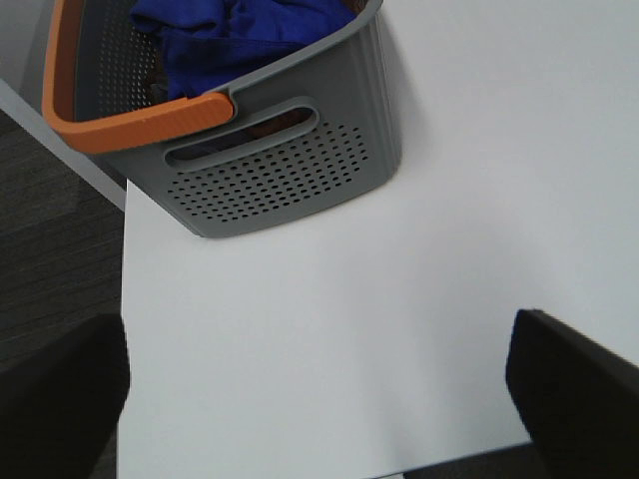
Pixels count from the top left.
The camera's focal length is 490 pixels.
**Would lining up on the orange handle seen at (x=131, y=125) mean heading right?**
No

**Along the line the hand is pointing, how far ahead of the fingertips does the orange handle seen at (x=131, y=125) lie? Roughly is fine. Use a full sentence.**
Only counting the approach direction, the orange handle seen at (x=131, y=125) is forward of the fingertip plane by 0.23 metres.

